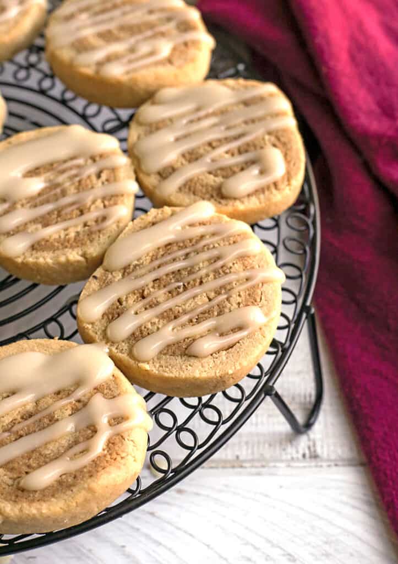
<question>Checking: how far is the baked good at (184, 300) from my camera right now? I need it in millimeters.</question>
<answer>From the lens, the baked good at (184, 300) is about 292 millimeters away.</answer>
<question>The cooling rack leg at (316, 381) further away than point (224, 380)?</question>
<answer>Yep.</answer>
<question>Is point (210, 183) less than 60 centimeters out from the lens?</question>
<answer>Yep.</answer>
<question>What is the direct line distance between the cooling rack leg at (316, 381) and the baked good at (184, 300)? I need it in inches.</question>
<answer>The Euclidean distance from the cooling rack leg at (316, 381) to the baked good at (184, 300) measures 2.7 inches.</answer>
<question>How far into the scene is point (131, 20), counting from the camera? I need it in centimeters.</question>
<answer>The distance between the lens and point (131, 20) is 36.0 centimeters.</answer>
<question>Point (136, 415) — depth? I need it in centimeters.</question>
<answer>Point (136, 415) lies at roughly 27.5 centimeters from the camera.</answer>
